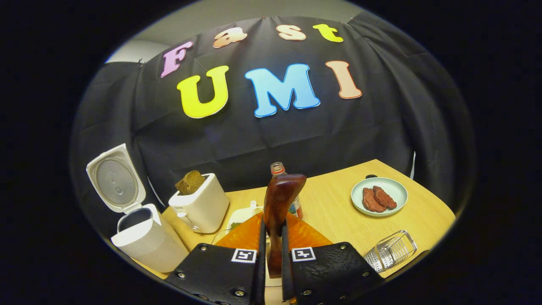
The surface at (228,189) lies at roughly 0.725m from the camera.
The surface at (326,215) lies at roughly 0.352m from the camera.
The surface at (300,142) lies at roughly 0.676m from the camera.
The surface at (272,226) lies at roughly 0.105m from the camera.
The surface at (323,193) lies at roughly 0.466m from the camera.
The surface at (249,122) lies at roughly 0.645m from the camera.
